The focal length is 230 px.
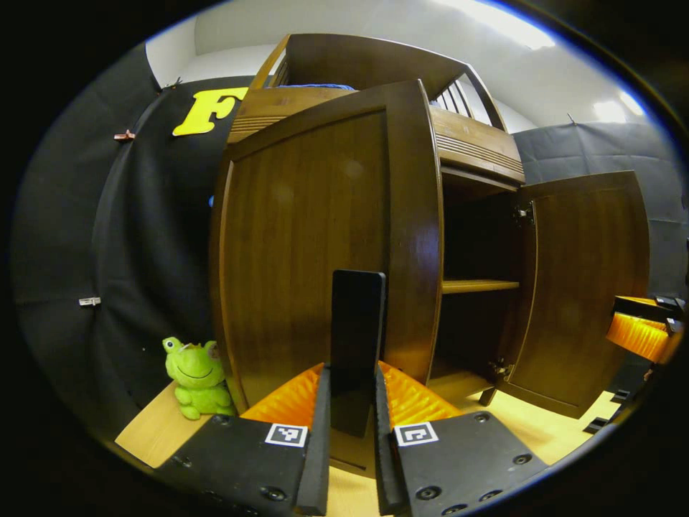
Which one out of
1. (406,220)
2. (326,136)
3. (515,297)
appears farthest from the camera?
(515,297)

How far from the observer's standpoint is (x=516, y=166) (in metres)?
0.353

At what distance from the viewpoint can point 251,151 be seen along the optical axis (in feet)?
0.787

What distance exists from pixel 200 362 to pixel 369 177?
0.486 meters

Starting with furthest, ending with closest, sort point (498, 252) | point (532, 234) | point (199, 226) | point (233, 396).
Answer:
point (199, 226) → point (498, 252) → point (532, 234) → point (233, 396)

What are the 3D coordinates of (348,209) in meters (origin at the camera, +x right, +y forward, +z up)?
(0.003, 0.170, 0.042)

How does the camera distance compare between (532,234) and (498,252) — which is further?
(498,252)

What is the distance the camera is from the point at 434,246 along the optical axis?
0.139 metres

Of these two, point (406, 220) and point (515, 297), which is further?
point (515, 297)

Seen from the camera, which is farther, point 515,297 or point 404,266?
point 515,297

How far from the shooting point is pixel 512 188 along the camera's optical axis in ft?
1.192

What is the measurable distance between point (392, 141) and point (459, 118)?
1.170 ft

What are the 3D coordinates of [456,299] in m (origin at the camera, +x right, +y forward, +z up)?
(0.334, 0.617, -0.136)

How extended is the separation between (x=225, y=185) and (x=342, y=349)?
27.5cm

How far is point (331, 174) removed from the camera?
6.97 inches

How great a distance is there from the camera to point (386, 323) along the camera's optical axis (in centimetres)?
15.7

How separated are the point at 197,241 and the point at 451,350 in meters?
0.921

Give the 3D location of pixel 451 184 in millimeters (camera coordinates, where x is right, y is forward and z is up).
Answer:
(215, 404, 170)

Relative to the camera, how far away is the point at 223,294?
27.5 centimetres

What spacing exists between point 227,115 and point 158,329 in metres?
0.987

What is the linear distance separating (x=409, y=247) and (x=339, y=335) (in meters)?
0.078

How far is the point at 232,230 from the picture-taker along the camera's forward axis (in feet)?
0.858

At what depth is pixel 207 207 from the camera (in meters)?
0.672
